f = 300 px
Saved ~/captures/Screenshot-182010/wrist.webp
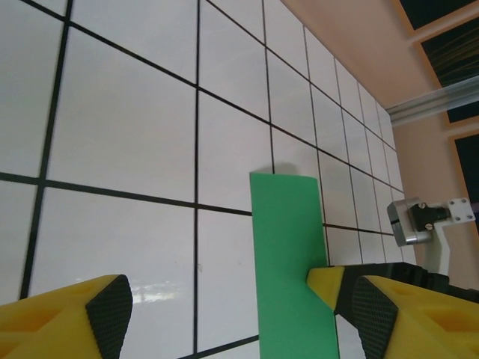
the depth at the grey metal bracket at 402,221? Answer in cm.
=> 26.5 centimeters
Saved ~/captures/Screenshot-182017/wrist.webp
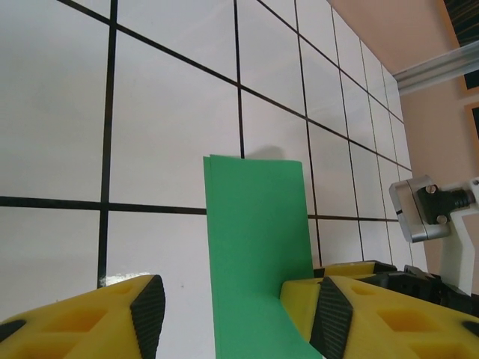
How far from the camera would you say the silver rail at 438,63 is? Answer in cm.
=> 62.1 centimeters
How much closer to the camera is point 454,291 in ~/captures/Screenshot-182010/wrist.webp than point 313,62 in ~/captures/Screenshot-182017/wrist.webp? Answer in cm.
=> 11.0 centimeters
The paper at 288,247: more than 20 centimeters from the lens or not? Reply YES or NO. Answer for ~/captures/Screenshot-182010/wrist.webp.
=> YES
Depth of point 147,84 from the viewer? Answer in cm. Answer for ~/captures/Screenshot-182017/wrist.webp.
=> 17.0 centimeters
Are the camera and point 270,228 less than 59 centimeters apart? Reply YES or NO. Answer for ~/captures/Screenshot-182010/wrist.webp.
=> YES
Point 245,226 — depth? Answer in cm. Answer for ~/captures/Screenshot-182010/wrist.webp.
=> 25.4 centimeters
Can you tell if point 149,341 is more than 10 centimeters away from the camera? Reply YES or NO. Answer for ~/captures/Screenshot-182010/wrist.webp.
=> YES
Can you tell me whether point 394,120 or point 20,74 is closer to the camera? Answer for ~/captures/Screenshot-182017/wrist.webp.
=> Point 20,74
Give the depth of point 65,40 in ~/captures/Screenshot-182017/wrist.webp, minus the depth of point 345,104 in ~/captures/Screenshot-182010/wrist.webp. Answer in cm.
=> -35.8 centimeters
